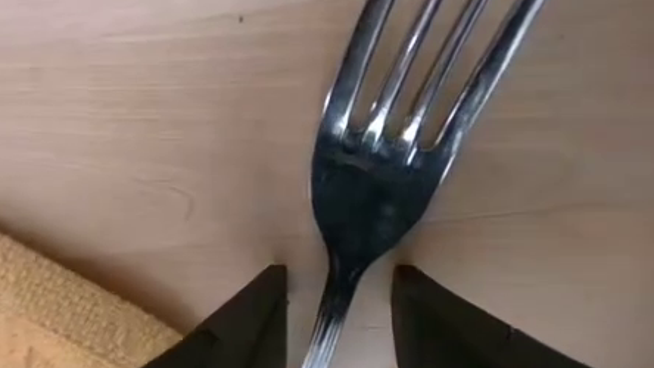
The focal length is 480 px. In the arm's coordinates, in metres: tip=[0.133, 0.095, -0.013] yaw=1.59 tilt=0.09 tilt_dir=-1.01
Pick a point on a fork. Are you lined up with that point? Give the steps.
Fork: pixel (382, 181)
Going straight down, the gripper lands at: (345, 282)
Gap right in the picture ≈ 0.006 m
Gap up in the picture ≈ 0.027 m
Picture right, in the arm's axes = (cos(yaw), sin(yaw)) = (cos(1.59), sin(1.59)) = (-0.019, 1.000)
Picture up, in the arm's axes = (-sin(yaw), cos(yaw)) = (-1.000, -0.019)
Move = gap right · picture right + gap up · picture up = 0.006 · (-0.019, 1.000) + 0.027 · (-1.000, -0.019) = (-0.027, 0.005) m
Target = tip + move = (0.133, 0.095) + (-0.027, 0.005) = (0.106, 0.100) m
Distance to move = √((-0.027)² + 0.005²) = 0.027 m
Lined up (within 0.02 m)? 0.027 ≥ 0.02, so no
